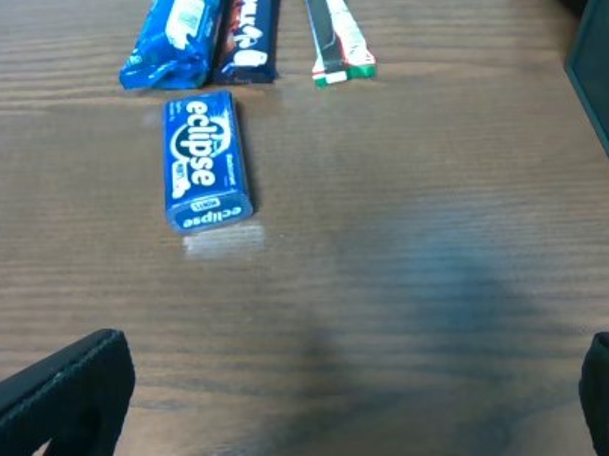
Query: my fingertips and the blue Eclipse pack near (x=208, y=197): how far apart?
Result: The fingertips are 15.7 cm from the blue Eclipse pack near (x=208, y=197).
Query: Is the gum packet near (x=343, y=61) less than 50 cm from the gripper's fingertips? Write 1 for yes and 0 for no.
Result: 1
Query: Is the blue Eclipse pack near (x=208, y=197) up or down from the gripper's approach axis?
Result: To aim directly at the blue Eclipse pack near (x=208, y=197), the end effector must shift, in its own frame, down.
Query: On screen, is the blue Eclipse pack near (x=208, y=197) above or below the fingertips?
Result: The blue Eclipse pack near (x=208, y=197) appears above the fingertips in the photo.
